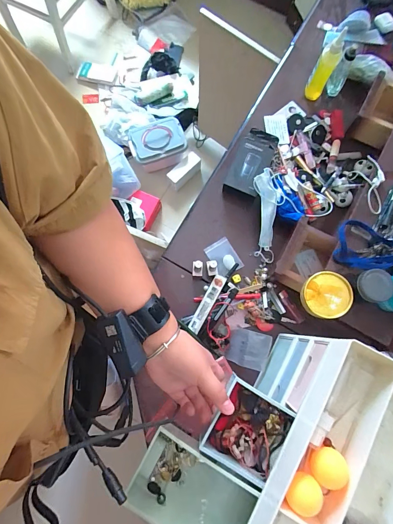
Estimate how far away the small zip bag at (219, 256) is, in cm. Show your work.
Edge pixels: (219, 239), (238, 270)
Actual size ≈ 8.2 cm
Size in the image = √((238 - 219)² + (270 - 239)²) = 36 px
Focal length ≈ 290 px
Depth = focal length · actual size / size in the image = 290 · 8.2 / 36 = 66.1 cm
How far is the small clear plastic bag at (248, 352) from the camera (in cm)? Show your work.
Edge pixels: (228, 344), (268, 356)
Actual size ≈ 8.5 cm
Size in the image = √((268 - 228)² + (356 - 344)²) = 42 px
Depth = focal length · actual size / size in the image = 290 · 8.5 / 42 = 58.7 cm
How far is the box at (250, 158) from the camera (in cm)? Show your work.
Edge pixels: (264, 131), (238, 191)
Actual size ≈ 15.3 cm
Size in the image = √((264 - 238)² + (191 - 131)²) = 65 px
Depth = focal length · actual size / size in the image = 290 · 15.3 / 65 = 68.3 cm
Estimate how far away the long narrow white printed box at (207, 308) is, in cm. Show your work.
Edge pixels: (222, 276), (191, 331)
Actual size ≈ 13.5 cm
Size in the image = √((222 - 191)² + (331 - 276)²) = 63 px
Depth = focal length · actual size / size in the image = 290 · 13.5 / 63 = 62.1 cm
